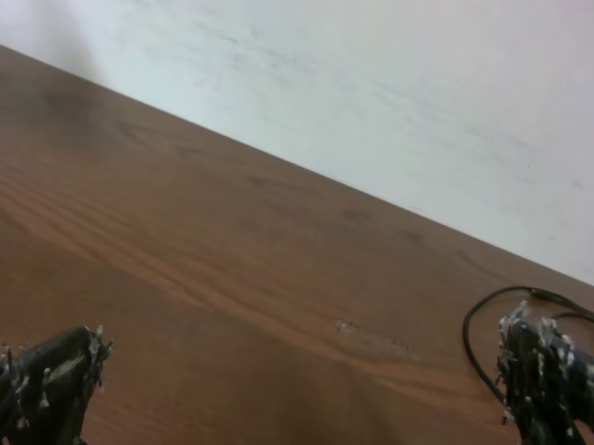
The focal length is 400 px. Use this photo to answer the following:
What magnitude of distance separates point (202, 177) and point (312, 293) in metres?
0.216

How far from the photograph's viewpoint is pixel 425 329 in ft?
1.286

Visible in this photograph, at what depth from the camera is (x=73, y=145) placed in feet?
1.533

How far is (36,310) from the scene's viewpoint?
0.897ft

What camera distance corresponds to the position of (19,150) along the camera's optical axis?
422 mm

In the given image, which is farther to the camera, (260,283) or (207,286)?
(260,283)

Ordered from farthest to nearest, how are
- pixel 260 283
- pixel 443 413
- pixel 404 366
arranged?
pixel 260 283
pixel 404 366
pixel 443 413

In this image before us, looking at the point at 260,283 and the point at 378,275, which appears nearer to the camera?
the point at 260,283

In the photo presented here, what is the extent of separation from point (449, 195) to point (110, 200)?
45.8 centimetres

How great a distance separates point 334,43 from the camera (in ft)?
1.768

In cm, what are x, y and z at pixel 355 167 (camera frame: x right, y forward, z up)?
(8.9, 60.9, 8.3)

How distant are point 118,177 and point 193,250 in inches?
5.49

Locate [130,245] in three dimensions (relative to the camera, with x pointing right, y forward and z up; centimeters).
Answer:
(-14.9, 35.7, -2.1)

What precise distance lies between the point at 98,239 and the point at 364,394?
258 mm

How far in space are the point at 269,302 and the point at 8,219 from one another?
0.233 metres

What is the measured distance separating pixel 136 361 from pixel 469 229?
513 millimetres

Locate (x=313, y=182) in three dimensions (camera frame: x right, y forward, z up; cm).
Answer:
(2.4, 59.1, 5.9)

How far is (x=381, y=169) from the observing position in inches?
23.70

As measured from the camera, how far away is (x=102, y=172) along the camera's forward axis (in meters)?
0.437

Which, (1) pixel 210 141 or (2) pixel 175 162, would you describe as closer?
(2) pixel 175 162

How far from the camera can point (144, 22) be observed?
581 millimetres

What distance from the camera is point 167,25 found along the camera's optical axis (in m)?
0.574

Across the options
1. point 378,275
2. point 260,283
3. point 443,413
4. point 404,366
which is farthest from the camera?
point 378,275
